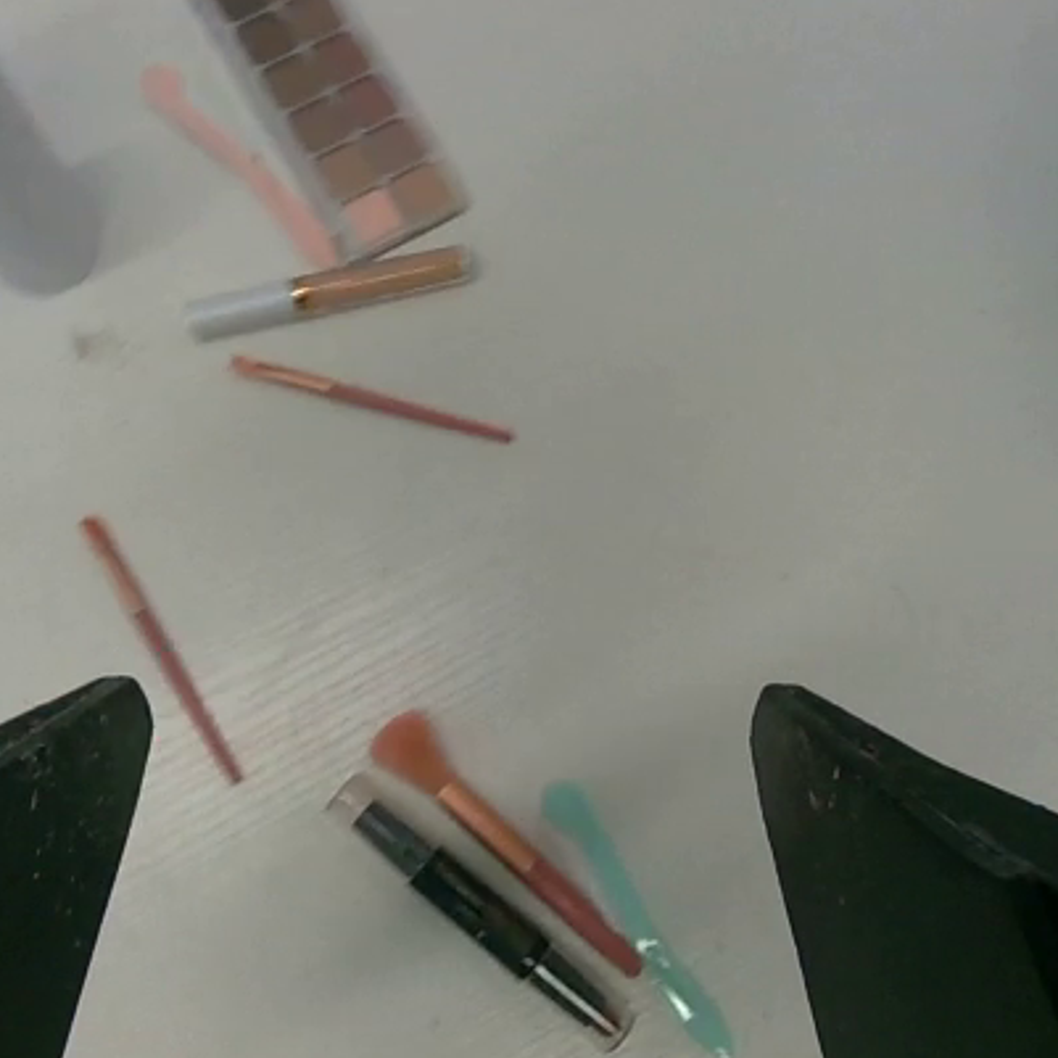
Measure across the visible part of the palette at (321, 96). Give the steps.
Actual size: about 5.0 cm
Endpoints: (271, 128), (381, 60)
Apparent size = sqrt((381 - 271)^2 + (128 - 60)^2) = 129 px
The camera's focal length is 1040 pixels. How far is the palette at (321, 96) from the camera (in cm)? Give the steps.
Distance from the camera = focal length * actual size / apparent size = 1040 * 5.0 / 129 = 40.3 cm
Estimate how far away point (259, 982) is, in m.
0.34
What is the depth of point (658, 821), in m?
0.35
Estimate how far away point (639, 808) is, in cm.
35.3
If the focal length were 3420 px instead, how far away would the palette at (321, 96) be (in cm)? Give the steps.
Distance from the camera = focal length * actual size / apparent size = 3420 * 5.0 / 129 = 132.6 cm
